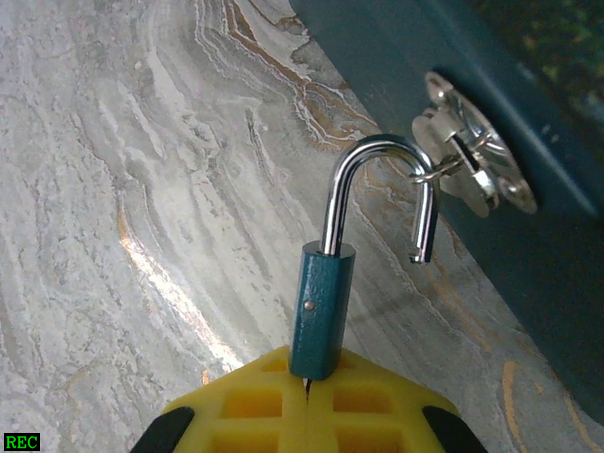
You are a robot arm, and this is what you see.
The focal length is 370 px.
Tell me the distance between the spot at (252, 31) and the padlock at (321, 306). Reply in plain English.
Close to 9.8 cm.
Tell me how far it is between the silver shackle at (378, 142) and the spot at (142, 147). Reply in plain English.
Around 9.3 cm.
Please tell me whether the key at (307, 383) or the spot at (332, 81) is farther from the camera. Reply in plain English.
I'd go with the spot at (332, 81).
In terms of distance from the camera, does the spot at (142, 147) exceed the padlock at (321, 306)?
yes
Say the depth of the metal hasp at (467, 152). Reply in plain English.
The metal hasp at (467, 152) sits about 5.6 cm away.
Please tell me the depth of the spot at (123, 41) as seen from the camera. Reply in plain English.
Its depth is about 13.0 cm.
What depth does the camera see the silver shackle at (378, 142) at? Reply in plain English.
I'd estimate 6.4 cm.
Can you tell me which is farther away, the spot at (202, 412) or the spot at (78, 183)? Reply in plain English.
The spot at (78, 183), I'd say.
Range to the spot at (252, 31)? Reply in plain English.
Around 12.1 cm.
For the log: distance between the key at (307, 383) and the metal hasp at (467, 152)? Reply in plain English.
They're about 5.2 cm apart.
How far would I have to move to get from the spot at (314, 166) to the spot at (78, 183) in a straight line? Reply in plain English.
Roughly 8.5 cm.
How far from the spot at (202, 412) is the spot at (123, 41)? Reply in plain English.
About 12.7 cm.
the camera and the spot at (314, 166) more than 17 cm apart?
no
